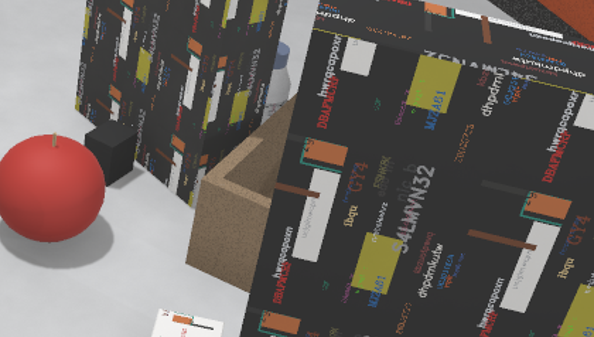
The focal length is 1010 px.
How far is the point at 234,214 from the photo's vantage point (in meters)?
0.699

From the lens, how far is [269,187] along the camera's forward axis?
826mm

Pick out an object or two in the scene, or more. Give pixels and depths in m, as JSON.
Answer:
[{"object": "block", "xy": [113, 149], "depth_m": 0.779}]

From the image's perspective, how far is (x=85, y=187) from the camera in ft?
2.274

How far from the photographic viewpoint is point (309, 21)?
1.150m

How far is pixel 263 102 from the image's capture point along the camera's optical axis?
31.10 inches

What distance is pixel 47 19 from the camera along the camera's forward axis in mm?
1020

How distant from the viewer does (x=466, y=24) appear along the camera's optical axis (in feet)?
1.466

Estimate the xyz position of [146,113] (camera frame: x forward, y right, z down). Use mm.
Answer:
(808, -121, -44)

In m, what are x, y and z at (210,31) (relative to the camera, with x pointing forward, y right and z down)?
(0.726, -0.063, -0.099)

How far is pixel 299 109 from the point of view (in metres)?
0.431
